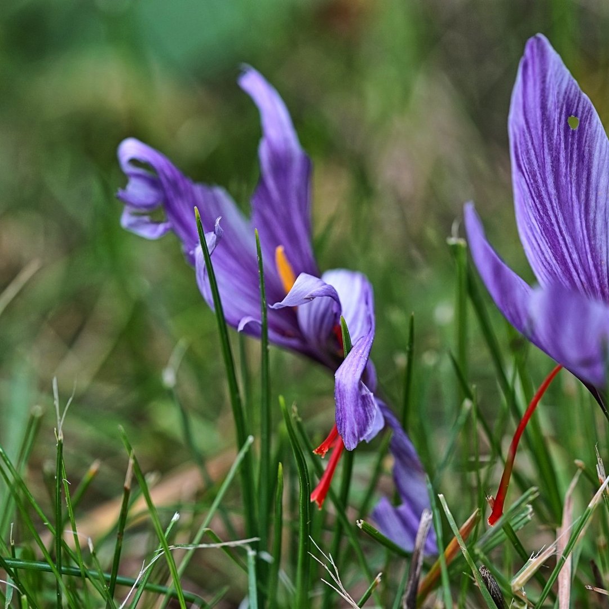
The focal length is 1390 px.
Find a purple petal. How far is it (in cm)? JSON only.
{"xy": [562, 175], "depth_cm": 19.1}
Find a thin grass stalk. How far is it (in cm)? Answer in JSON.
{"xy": [232, 386], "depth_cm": 21.2}
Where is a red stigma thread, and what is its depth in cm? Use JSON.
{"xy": [515, 446], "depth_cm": 19.5}
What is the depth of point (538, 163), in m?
0.190
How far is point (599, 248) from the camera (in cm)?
19.5
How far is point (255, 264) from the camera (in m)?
0.218
